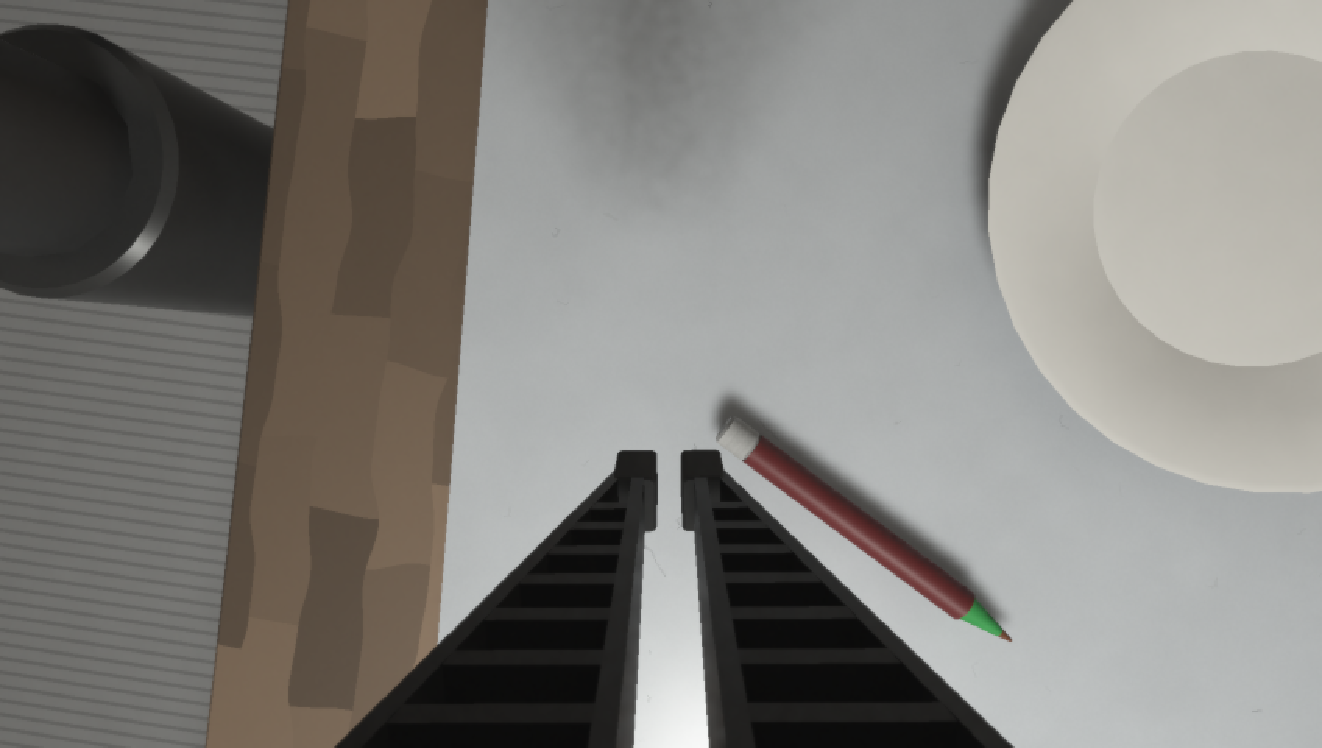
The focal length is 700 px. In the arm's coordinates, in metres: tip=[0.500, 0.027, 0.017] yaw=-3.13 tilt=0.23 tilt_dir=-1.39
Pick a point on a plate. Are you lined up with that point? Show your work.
Plate: pixel (1173, 231)
Going straight down, the gripper lands at: (679, 430)
Offset right in the image: about 0.161 m
Offset up in the image: about 0.064 m
Image right, in the arm's axes = (cos(yaw), sin(yaw)) = (cos(-3.13), sin(-3.13)) = (-1.000, -0.012)
Image up, in the arm's axes = (-sin(yaw), cos(yaw)) = (0.012, -1.000)
Move = offset right * image right + offset up * image up = 0.161 * (-1.000, -0.012) + 0.064 * (0.012, -1.000) = (-0.160, -0.066) m
Goal = tip + move = (0.500, 0.027) + (-0.160, -0.066) = (0.340, -0.039) m
Length of the move = sqrt((-0.160)^2 + (-0.066)^2) = 0.173 m
Lined up (within 0.02 m)? 0.173 >= 0.02, so no
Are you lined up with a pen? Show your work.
Pen: pixel (855, 525)
Going straight down, the gripper lands at: (679, 430)
Offset right in the image: about 0.058 m
Offset up in the image: about -0.031 m
Image right, in the arm's axes = (cos(yaw), sin(yaw)) = (cos(-3.13), sin(-3.13)) = (-1.000, -0.012)
Image up, in the arm's axes = (-sin(yaw), cos(yaw)) = (0.012, -1.000)
Move = offset right * image right + offset up * image up = 0.058 * (-1.000, -0.012) + (-0.031) * (0.012, -1.000) = (-0.058, 0.030) m
Goal = tip + move = (0.500, 0.027) + (-0.058, 0.030) = (0.442, 0.057) m
Length of the move = sqrt((-0.058)^2 + 0.030^2) = 0.065 m
Lined up (within 0.02 m)? 0.065 >= 0.02, so no
